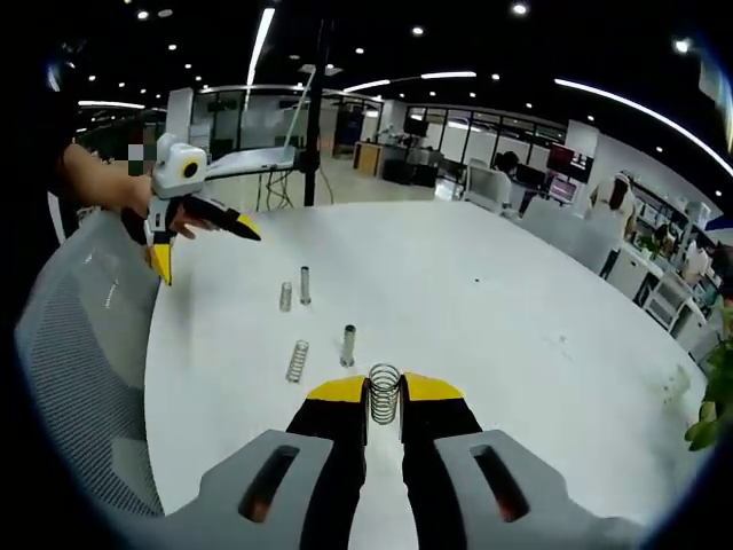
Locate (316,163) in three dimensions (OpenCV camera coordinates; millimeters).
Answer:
(-196, -351, 726)

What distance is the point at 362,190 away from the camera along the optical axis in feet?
13.432

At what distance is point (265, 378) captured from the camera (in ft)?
0.746

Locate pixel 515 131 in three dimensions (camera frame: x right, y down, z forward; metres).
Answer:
(3.247, -3.233, 4.282)

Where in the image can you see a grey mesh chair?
(80, 343)

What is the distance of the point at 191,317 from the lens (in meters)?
0.270

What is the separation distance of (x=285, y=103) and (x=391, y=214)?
555.4cm

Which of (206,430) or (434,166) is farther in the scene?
(434,166)

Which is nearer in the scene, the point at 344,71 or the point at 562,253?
the point at 562,253

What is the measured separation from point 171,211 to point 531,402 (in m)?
0.537

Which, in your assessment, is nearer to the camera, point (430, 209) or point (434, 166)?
point (430, 209)

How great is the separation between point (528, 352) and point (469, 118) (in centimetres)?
623.2

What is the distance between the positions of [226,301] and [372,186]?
4.534m

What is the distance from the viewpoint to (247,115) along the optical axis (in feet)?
13.546

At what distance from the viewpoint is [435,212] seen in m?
0.866

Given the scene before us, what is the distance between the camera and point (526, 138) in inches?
164.35

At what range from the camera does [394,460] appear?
0.174 metres

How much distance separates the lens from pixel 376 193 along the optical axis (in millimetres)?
4116
